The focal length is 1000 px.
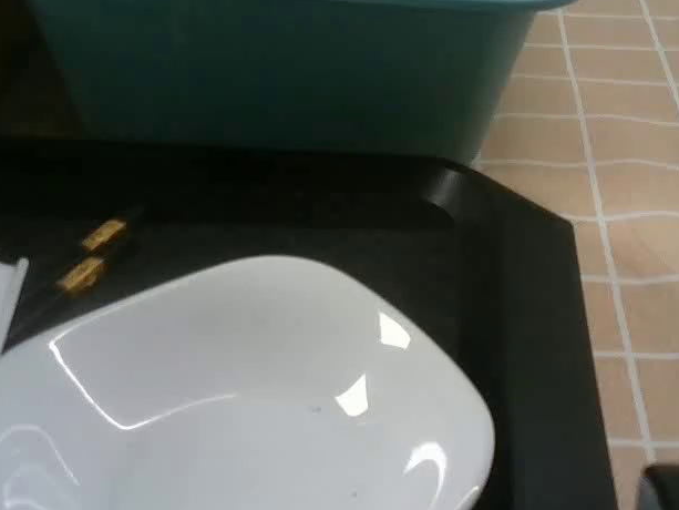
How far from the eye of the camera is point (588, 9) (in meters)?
0.545

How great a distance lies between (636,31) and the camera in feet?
1.704

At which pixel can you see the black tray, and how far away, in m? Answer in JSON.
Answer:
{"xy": [538, 322], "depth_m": 0.300}

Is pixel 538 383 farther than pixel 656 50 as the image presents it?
No

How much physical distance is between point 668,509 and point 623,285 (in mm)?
267

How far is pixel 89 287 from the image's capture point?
358 mm

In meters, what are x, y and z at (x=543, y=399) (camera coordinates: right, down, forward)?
(0.056, 0.040, 0.274)

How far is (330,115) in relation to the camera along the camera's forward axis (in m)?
0.401

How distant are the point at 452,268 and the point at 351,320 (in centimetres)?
7.2

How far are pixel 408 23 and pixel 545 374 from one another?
0.468 ft

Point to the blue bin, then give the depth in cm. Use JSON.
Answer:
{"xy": [274, 54], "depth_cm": 37.7}

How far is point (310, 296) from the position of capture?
30.6cm

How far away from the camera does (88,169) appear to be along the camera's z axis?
40.1 centimetres

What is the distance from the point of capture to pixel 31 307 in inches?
13.73

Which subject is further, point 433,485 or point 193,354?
point 193,354

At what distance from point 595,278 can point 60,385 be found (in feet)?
0.609

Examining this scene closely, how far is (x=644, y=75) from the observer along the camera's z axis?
480 millimetres

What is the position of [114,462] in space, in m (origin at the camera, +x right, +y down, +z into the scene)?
(-0.062, 0.057, 0.281)

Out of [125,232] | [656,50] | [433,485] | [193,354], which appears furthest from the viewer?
[656,50]
